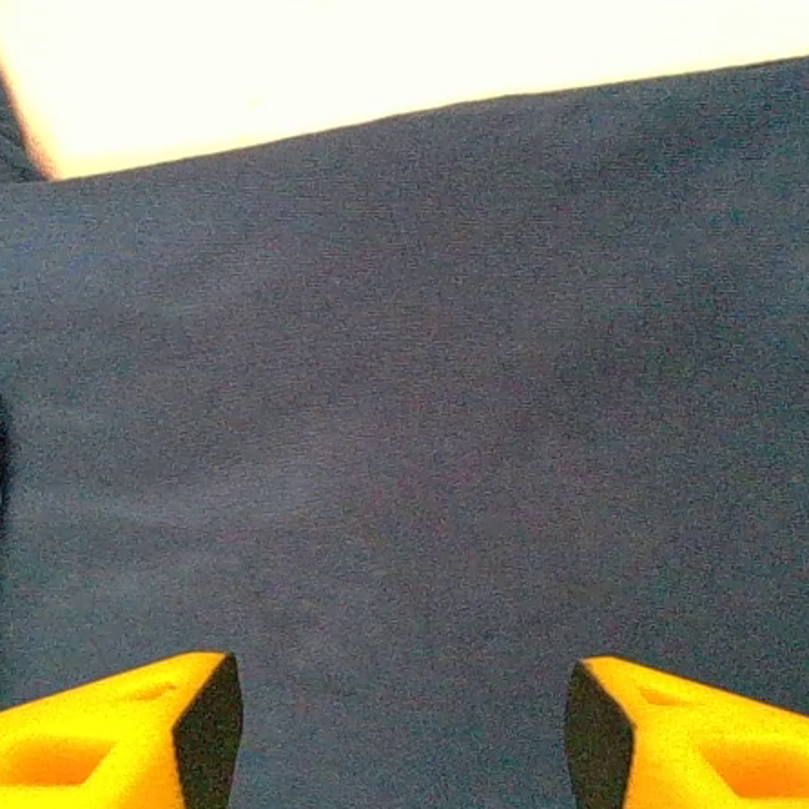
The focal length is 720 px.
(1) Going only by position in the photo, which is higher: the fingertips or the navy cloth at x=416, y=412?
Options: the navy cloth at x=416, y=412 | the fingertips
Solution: the navy cloth at x=416, y=412
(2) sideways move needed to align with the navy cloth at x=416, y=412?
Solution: right: 0.3 centimetres
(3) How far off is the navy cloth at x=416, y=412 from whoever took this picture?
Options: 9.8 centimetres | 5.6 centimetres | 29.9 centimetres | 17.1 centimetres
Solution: 17.1 centimetres
